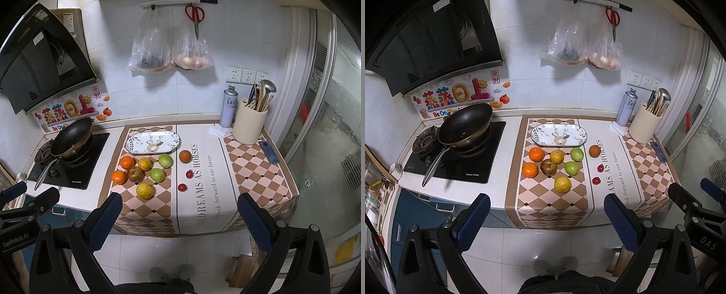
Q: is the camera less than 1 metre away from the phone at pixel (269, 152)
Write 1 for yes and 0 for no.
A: 1
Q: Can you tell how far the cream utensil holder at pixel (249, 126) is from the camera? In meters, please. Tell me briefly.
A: 0.597 metres from the camera.
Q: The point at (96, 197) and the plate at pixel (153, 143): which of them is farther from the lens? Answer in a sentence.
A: The more distant is the plate at pixel (153, 143).
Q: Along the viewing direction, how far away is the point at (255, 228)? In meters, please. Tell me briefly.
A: Maybe 0.075 metres.
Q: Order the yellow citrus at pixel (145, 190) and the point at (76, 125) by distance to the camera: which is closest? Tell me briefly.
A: The yellow citrus at pixel (145, 190), I think.
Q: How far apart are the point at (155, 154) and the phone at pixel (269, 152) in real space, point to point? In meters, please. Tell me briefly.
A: Best guess: 0.581 metres.
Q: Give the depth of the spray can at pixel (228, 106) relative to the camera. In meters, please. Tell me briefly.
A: 0.674 metres.
